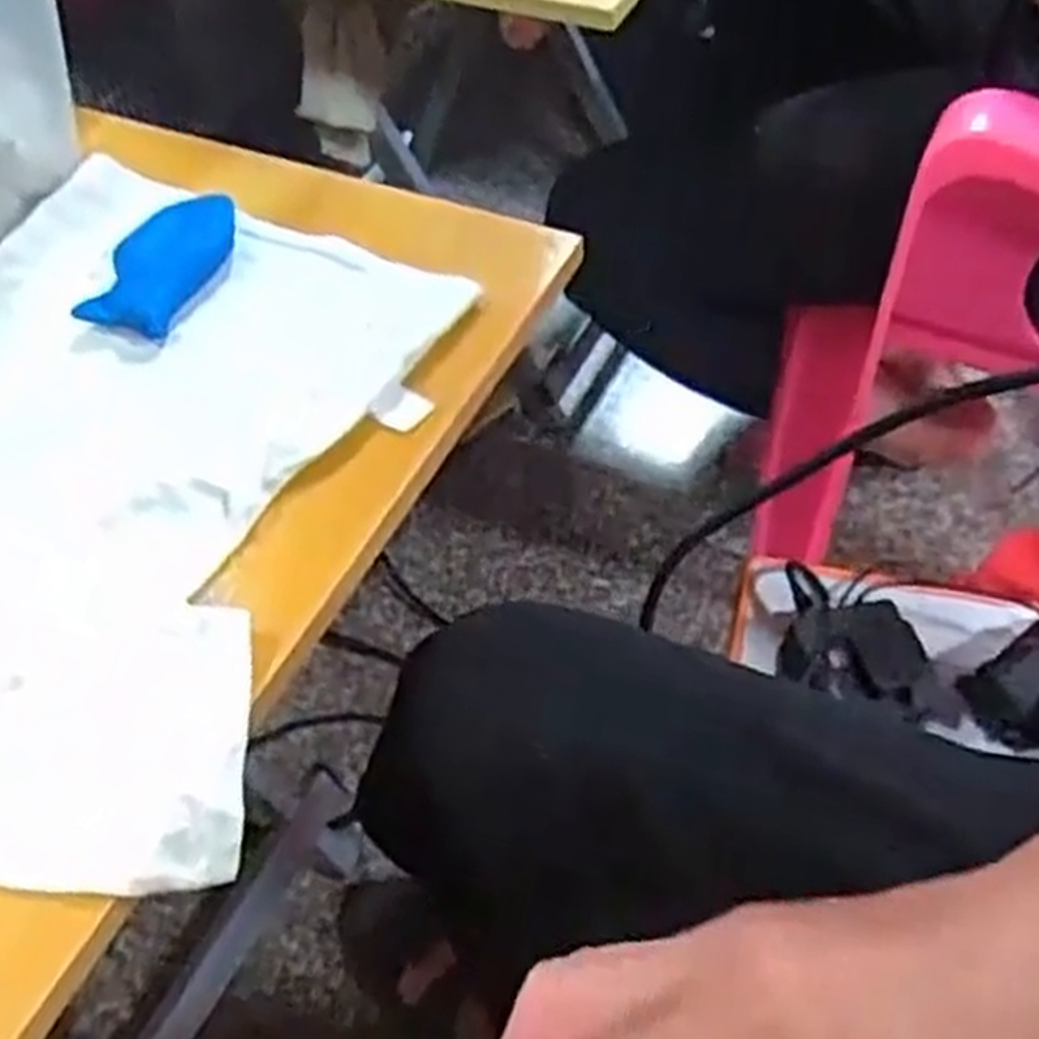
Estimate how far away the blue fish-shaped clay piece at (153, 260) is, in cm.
57.5
